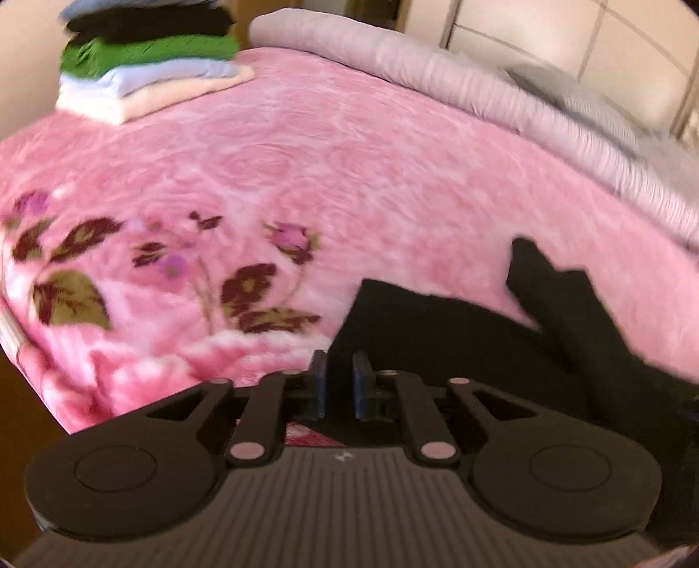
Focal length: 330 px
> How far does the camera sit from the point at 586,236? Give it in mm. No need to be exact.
Maybe 411 millimetres.
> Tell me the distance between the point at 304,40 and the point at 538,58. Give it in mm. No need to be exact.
About 1642 millimetres, straight-line.
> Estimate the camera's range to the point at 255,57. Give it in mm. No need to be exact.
Maybe 674 millimetres.
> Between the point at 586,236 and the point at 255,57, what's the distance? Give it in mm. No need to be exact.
It's about 832 millimetres.
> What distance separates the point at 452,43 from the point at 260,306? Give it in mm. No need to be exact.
It comes to 2154 millimetres.
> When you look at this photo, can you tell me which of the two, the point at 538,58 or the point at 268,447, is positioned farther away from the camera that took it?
It would be the point at 538,58.
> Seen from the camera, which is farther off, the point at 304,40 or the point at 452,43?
That's the point at 452,43.
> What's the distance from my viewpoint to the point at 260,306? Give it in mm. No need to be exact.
It's roughly 200 millimetres from the lens.
